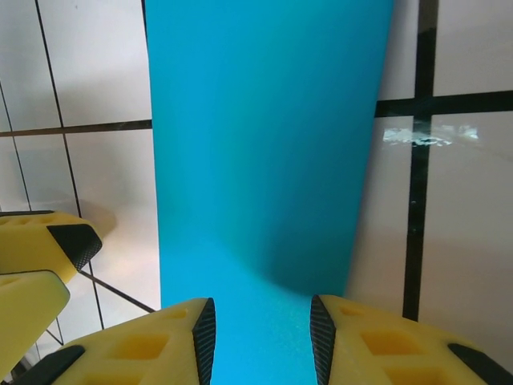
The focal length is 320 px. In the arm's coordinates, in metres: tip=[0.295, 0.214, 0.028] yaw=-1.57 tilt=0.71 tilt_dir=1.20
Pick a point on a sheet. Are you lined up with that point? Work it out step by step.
Sheet: at (264, 144)
Where the gripper would land if it went straight down: (295, 288)
Gap right in the picture ≈ -0.011 m
Gap up in the picture ≈ 0.048 m
Picture right, in the arm's axes = (cos(yaw), sin(yaw)) = (cos(-1.57), sin(-1.57)) = (0.001, -1.000)
Picture up, in the arm's axes = (-sin(yaw), cos(yaw)) = (1.000, 0.001)
Move = gap right × picture right + gap up × picture up = -0.011 × (0.001, -1.000) + 0.048 × (1.000, 0.001) = (0.048, 0.011) m
Goal = tip + move = (0.295, 0.214) + (0.048, 0.011) = (0.343, 0.225) m
Length of the move = √(0.048² + 0.011²) = 0.049 m
Lined up (within 0.02 m)? 0.049 ≥ 0.02, so no
